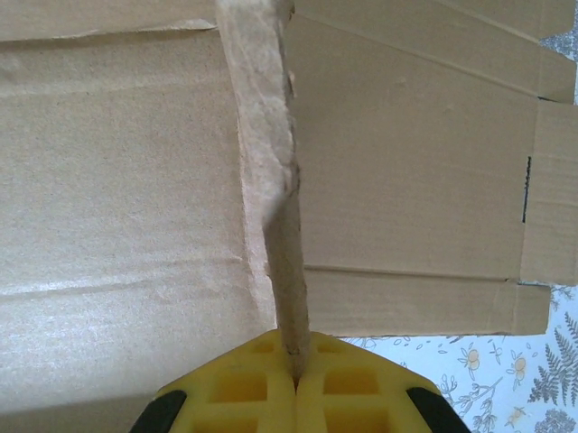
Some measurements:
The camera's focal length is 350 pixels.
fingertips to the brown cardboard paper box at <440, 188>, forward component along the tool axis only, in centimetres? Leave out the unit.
18.4

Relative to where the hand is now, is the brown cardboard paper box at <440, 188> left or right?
right

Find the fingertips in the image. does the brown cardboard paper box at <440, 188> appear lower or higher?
higher

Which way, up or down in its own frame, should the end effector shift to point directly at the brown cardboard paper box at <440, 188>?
down

